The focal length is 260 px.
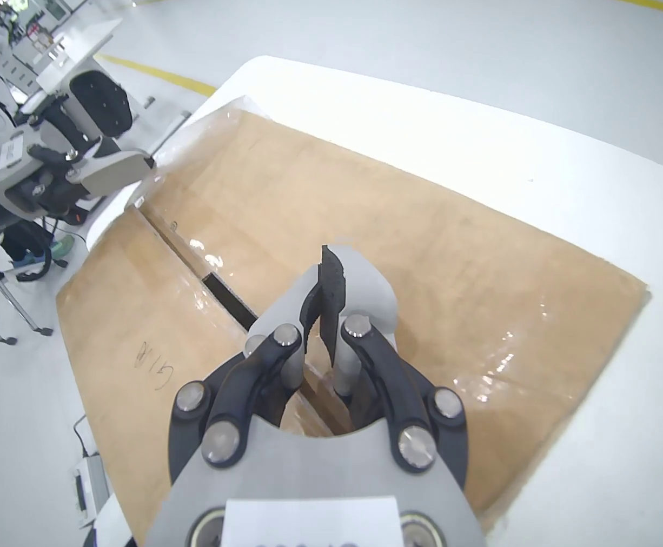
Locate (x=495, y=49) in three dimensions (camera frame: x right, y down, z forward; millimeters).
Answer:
(785, -1068, 1141)

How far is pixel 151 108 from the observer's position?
1.955 m

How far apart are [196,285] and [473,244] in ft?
0.499

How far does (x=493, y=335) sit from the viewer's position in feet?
0.328

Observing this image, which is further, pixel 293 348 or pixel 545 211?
pixel 545 211

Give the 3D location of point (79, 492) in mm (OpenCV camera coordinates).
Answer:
(-989, 867, 898)

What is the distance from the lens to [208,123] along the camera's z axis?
0.225m

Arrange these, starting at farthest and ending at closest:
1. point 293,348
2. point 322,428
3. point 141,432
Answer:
point 141,432
point 322,428
point 293,348

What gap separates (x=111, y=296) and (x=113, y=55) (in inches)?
186.01

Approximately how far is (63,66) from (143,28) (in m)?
2.745

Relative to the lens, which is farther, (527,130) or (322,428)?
(527,130)

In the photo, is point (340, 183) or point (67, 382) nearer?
point (340, 183)

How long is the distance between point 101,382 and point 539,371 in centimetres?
23.4

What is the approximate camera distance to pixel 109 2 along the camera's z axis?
3.723 metres

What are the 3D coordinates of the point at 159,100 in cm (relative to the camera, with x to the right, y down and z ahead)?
(-142.1, -142.2, 196.8)

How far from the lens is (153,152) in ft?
5.551

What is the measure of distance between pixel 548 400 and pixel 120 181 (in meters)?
0.260

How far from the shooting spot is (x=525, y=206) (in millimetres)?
271

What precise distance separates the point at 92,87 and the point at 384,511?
0.335m

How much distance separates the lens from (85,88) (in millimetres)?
194

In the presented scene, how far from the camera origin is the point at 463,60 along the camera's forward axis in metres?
1.175

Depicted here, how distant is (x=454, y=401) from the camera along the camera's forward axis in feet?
0.228

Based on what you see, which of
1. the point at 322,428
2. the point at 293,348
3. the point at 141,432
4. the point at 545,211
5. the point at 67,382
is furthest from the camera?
the point at 67,382
